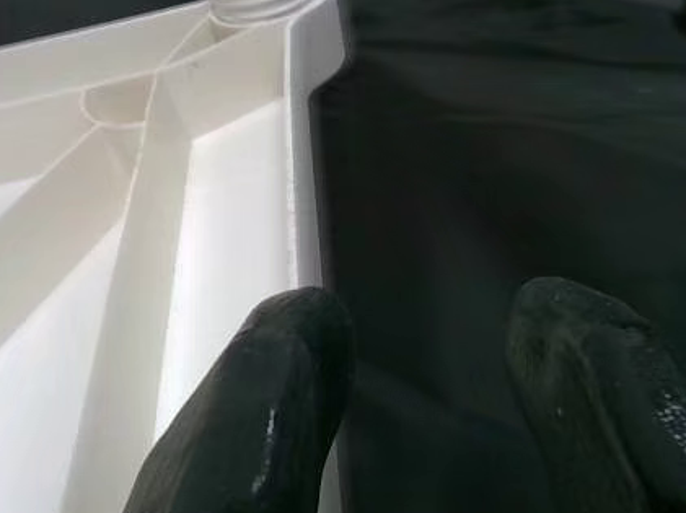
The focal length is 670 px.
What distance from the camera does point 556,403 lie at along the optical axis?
76 millimetres

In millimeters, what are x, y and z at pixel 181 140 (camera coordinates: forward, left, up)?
(240, 58, 42)

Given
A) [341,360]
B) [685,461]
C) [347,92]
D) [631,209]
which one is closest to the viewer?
[685,461]

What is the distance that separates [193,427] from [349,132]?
21.3 cm

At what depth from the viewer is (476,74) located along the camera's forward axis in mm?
281

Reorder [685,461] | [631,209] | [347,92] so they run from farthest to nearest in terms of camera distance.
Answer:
[347,92]
[631,209]
[685,461]

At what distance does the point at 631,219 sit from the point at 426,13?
0.566ft

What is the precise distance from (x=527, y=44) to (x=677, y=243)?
5.24 inches

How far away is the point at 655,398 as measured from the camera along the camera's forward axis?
0.062m

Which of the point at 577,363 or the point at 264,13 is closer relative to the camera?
the point at 577,363

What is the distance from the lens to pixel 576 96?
0.255 metres

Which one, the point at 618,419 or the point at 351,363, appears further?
the point at 351,363

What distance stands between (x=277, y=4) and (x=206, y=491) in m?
0.231

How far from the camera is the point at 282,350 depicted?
0.074 m

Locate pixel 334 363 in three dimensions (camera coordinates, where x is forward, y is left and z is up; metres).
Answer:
(0.085, 0.001, -0.014)

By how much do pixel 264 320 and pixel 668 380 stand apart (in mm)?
48

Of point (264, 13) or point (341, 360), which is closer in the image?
point (341, 360)

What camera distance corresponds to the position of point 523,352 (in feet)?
0.288

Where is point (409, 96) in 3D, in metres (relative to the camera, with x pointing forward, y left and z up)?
(0.279, -0.029, 0.068)

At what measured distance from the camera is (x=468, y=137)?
0.824 ft

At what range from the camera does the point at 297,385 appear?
0.069 metres

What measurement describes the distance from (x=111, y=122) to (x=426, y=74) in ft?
0.439

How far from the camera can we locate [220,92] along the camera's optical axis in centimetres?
25.0
